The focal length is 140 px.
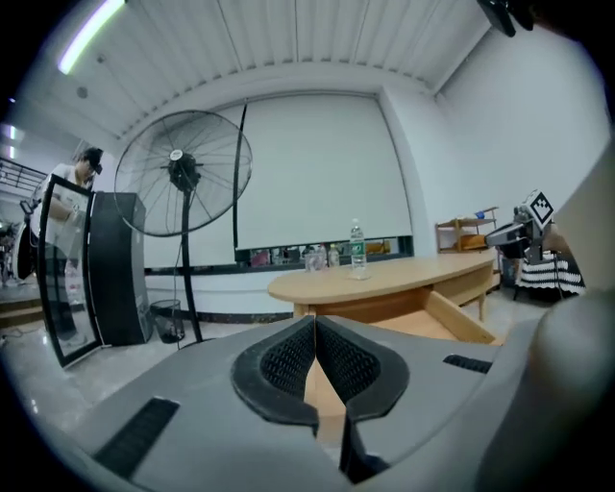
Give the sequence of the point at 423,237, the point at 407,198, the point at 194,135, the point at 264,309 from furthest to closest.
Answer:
the point at 407,198, the point at 423,237, the point at 264,309, the point at 194,135

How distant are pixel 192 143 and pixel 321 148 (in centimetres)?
114.4

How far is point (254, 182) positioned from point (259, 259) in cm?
76.3

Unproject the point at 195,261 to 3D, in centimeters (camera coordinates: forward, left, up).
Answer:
(122.8, 116.0, -16.4)

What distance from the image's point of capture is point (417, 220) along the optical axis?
1239 mm

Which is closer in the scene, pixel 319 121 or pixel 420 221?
pixel 420 221

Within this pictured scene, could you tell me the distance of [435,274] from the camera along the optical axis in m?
0.34

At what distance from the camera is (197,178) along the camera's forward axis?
0.62 m

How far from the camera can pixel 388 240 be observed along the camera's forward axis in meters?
1.58

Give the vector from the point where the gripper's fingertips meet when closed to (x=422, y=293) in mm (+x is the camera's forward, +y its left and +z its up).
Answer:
(250, -322, -90)

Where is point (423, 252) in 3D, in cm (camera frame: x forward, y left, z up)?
(120.5, -108.2, -6.5)

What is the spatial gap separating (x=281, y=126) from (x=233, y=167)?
3.657ft

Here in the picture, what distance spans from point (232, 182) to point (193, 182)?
0.23 meters

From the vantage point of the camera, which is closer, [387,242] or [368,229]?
[368,229]

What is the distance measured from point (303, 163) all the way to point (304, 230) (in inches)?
25.95

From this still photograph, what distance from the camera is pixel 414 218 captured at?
127.5 centimetres

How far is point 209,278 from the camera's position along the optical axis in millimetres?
1265

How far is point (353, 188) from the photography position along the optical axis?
51.39 inches

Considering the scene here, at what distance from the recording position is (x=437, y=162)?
113.7cm

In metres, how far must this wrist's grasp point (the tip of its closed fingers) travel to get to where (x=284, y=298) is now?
0.26

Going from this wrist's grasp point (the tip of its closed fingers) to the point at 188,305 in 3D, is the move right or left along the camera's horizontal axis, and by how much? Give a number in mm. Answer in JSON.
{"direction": "left", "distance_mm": 629}

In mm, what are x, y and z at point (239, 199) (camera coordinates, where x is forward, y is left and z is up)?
(1273, 684, 442)

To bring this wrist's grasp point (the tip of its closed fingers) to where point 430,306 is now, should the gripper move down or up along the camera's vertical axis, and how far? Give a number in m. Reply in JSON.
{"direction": "down", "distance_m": 0.115}

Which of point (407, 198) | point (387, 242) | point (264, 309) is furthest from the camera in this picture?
point (387, 242)

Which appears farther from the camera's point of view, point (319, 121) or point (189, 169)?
point (319, 121)

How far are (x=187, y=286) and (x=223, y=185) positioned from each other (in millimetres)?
542

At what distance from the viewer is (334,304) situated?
418 mm
